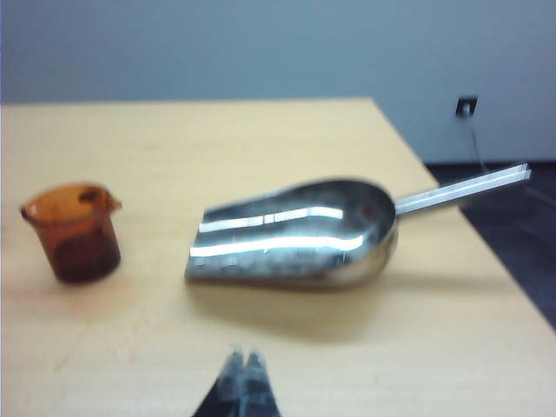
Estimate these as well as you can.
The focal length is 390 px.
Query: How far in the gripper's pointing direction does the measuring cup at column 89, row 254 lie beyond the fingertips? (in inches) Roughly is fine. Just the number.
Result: 7
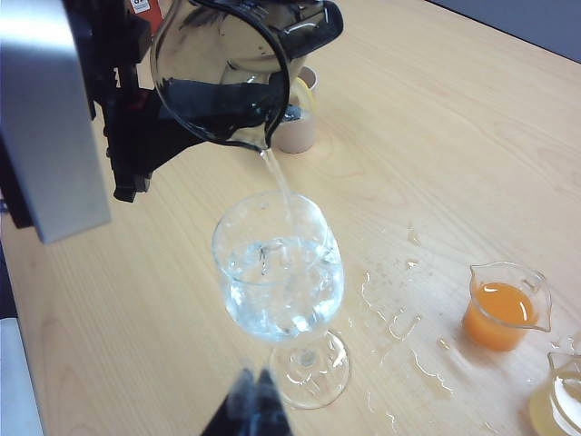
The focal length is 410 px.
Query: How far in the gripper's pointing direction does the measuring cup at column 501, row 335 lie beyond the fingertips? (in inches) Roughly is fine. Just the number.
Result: 7
